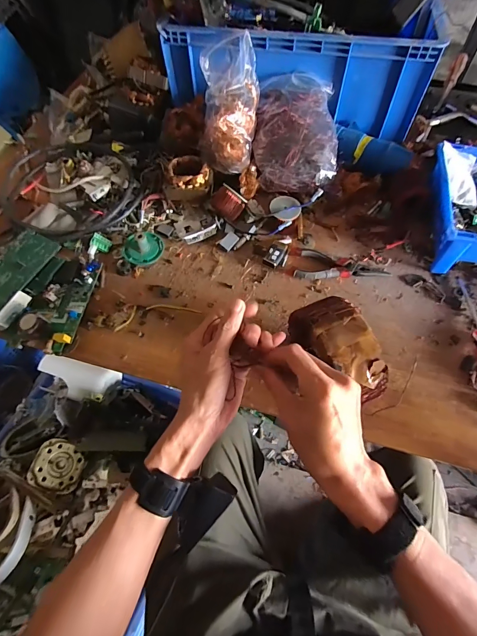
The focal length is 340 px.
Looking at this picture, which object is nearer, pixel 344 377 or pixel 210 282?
pixel 344 377

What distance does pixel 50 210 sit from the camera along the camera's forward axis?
23.77 inches

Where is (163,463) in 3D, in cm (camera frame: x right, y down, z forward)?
(-7.3, 14.1, 32.8)

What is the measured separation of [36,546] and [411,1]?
1107mm

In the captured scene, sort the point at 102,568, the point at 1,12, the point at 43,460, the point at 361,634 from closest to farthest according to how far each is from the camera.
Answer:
the point at 102,568 → the point at 361,634 → the point at 43,460 → the point at 1,12

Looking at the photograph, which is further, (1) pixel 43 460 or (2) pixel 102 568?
(1) pixel 43 460

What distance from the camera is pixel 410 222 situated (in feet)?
1.897

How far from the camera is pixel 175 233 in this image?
59.2cm

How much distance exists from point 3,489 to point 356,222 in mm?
865

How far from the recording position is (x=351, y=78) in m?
0.582

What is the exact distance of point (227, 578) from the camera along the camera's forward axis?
1.553 feet

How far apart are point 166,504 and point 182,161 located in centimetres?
53.2

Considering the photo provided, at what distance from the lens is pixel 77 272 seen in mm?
532

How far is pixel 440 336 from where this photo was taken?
49.6cm

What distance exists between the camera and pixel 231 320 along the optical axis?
0.339 m

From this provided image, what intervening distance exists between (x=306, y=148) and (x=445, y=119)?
369 mm

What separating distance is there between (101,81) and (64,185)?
312mm

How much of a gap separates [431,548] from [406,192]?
53.3cm

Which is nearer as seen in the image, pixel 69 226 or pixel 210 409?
pixel 210 409

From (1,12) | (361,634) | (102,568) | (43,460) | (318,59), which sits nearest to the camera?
(102,568)

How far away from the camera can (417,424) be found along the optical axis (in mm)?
437

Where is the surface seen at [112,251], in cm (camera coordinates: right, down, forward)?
(-21.7, -11.5, 58.5)

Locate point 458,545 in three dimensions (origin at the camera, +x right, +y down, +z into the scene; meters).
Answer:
(0.611, 0.632, 0.942)
